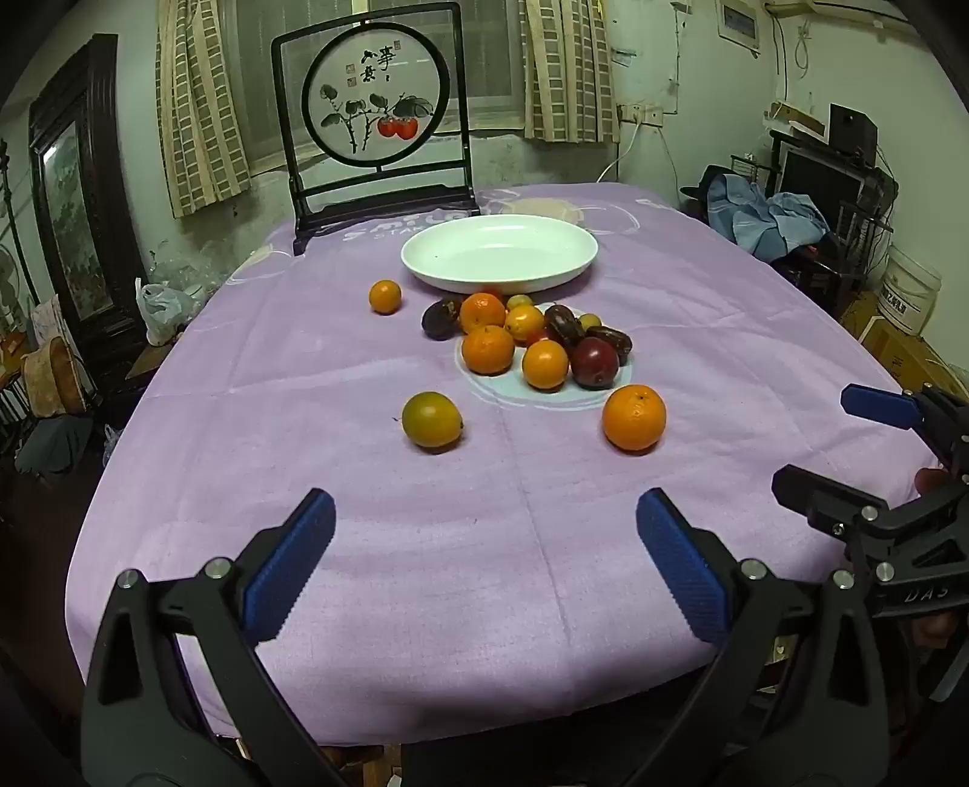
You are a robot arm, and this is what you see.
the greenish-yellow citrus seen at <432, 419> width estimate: 44 mm
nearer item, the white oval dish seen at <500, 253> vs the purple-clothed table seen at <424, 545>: The purple-clothed table
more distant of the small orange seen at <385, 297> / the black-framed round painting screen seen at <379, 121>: The black-framed round painting screen
